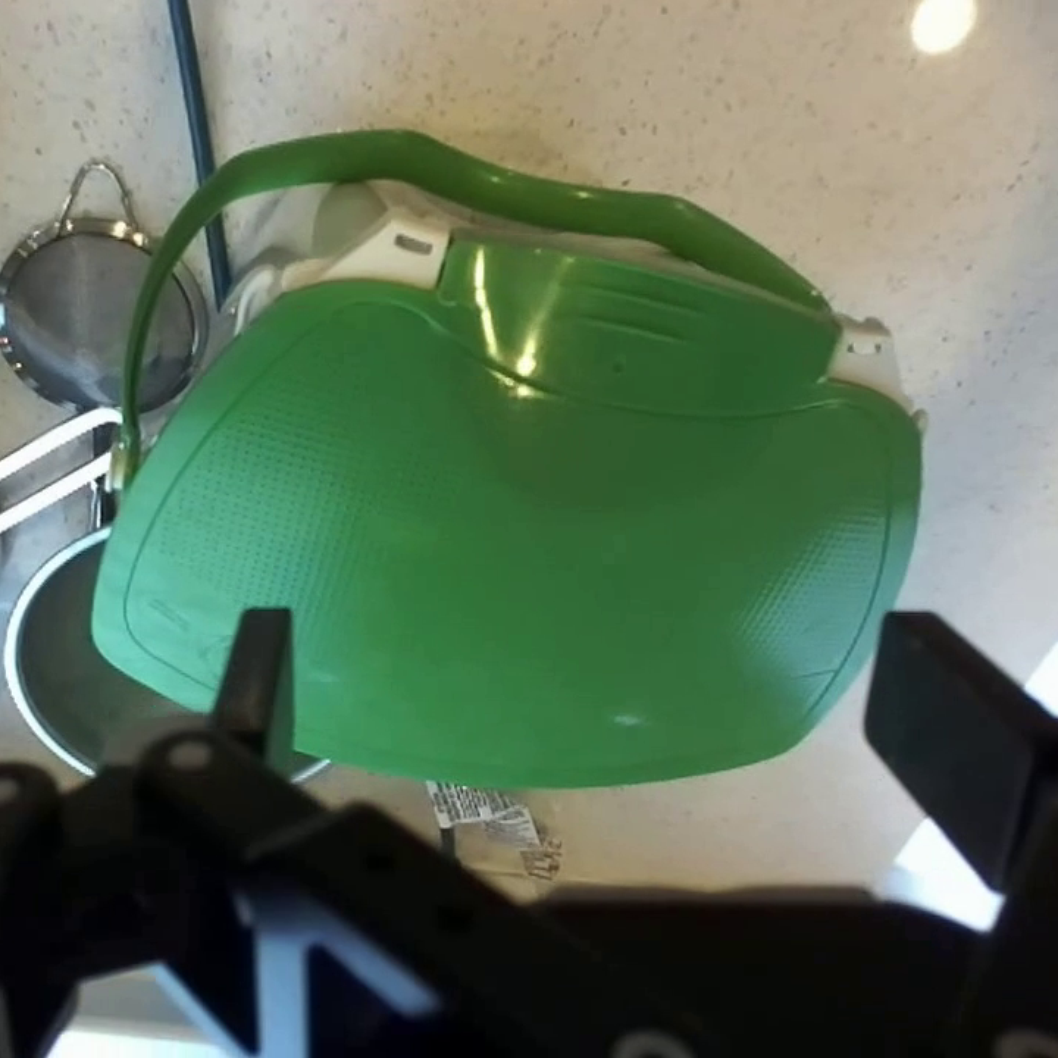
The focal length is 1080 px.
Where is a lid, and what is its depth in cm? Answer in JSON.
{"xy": [515, 545], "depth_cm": 32.9}
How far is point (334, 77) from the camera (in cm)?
47.6
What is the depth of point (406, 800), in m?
0.72
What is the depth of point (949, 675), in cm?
13.8
